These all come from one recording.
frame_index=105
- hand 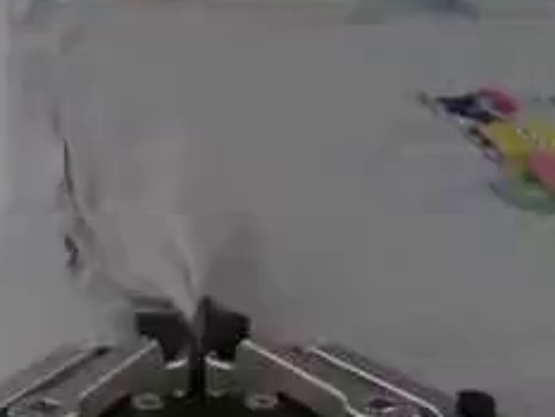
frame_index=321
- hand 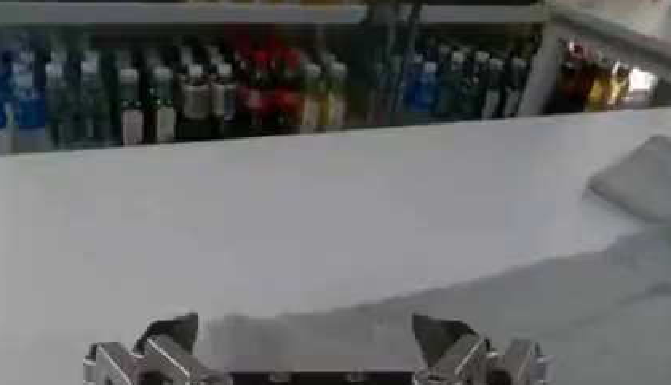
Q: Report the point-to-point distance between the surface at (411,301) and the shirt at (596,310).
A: around 113 mm
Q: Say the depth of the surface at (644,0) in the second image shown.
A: around 1306 mm
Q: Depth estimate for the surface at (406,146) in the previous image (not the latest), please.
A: around 481 mm
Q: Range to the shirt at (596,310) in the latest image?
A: around 331 mm
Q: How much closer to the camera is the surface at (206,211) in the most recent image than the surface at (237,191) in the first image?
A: 60 mm
